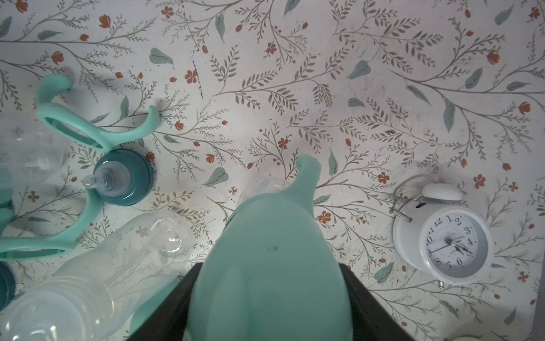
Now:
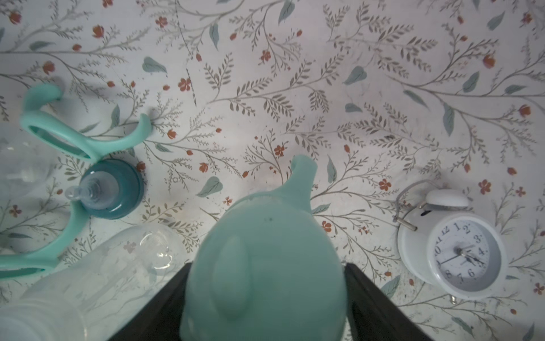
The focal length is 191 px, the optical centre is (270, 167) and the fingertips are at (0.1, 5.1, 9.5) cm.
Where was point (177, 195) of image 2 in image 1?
[185, 184]
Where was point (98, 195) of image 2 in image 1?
[112, 183]
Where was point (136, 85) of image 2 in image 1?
[144, 77]
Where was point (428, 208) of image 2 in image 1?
[423, 201]
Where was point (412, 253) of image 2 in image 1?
[406, 243]
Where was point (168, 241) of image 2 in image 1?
[178, 227]
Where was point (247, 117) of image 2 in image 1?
[252, 110]
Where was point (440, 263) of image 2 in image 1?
[431, 252]
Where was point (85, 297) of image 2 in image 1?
[108, 275]
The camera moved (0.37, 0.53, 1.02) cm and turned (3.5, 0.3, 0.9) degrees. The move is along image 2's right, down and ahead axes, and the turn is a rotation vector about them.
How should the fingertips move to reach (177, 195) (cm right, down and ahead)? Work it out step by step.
Same point in image 1: (185, 184)
Lens distortion: small
Corrected for the turn = (185, 184) rotated by (-3.5, -0.3, -0.9) degrees = (184, 197)
Parallax in x = 184 − 177 = 7 px, too small to triangulate
Depth ≈ 23.9 cm
Right of the camera ≈ -11.6 cm
Down from the camera ≈ 3.3 cm
From the fingertips = (right, down, depth) − fingertips = (-11.6, 3.3, 23.9) − (0.1, 5.1, 9.5) = (-11.7, -1.8, 14.4) cm
Between the fingers? no
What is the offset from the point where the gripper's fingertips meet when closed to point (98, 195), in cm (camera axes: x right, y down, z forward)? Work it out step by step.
Same point in image 1: (112, 183)
Lens distortion: small, but non-square pixels can throw off triangulation
Depth ≈ 20.6 cm
Right of the camera = (x − centre x) × depth / focal length = (98 − 270) × 20.6 / 191 = -18.6 cm
Down from the camera = (y − centre y) × depth / focal length = (195 − 167) × 20.6 / 191 = 3.0 cm
From the fingertips = (right, down, depth) − fingertips = (-18.6, 3.0, 20.6) − (0.1, 5.1, 9.5) = (-18.7, -2.1, 11.1) cm
Between the fingers? no
